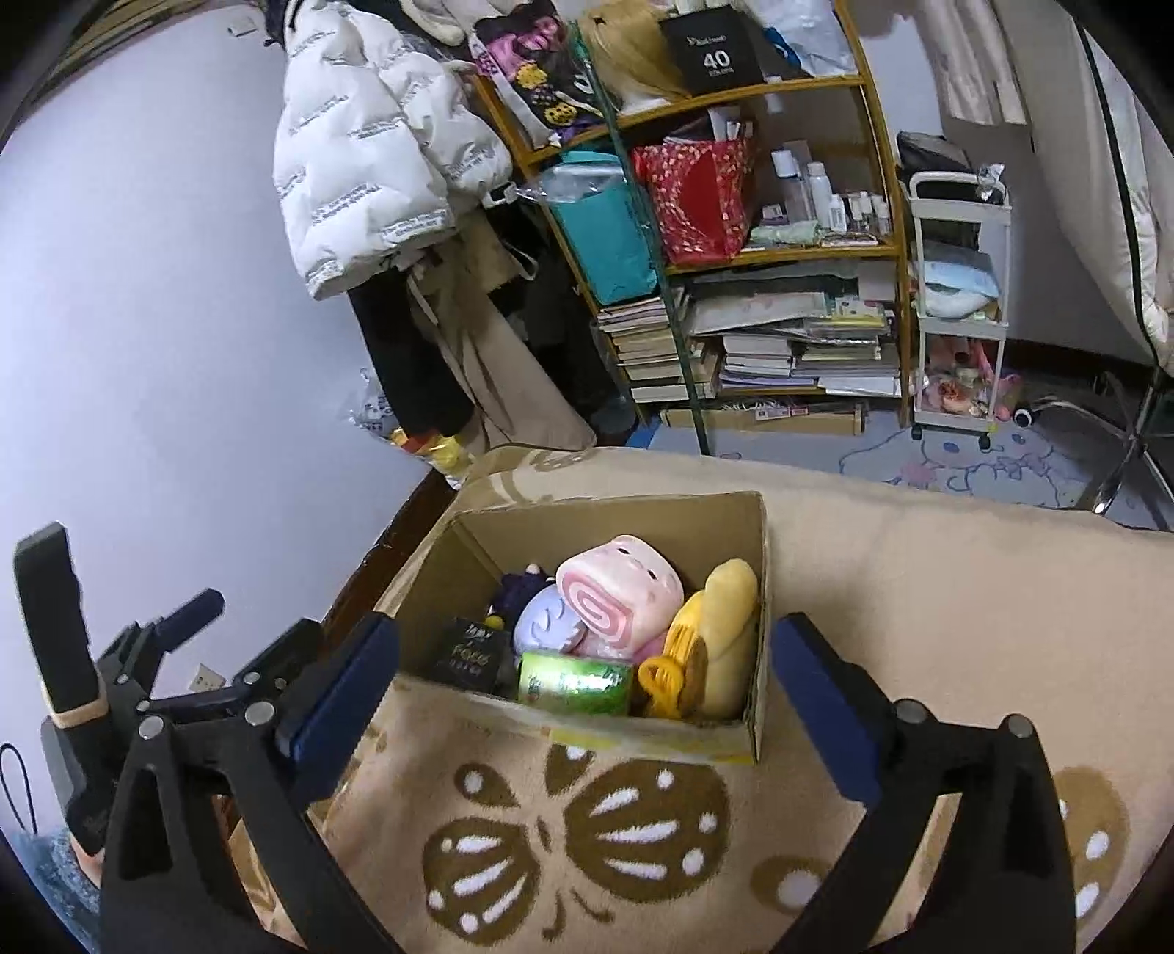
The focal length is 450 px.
Operator: If you measured straight from the wooden shelf at (807,255) to the yellow plush at (726,639) with a ruler, what would you get?
[a] 3048 mm
[b] 381 mm
[c] 1524 mm
[d] 762 mm
Robot: d
Operator: Straight-line distance, the white-and-purple plush at (539,624) to the pink swirl plush roll at (624,599)?
[a] 140 mm
[b] 73 mm
[c] 269 mm
Robot: b
Operator: the wooden shelf at (807,255) vs the pink swirl plush roll at (624,599), which is further away
[a] the pink swirl plush roll
[b] the wooden shelf
Robot: b
Operator: Work out which of the white-and-purple plush at (539,624) and the green pack at (576,683) is closer to the camera.
[a] the green pack
[b] the white-and-purple plush
Robot: a
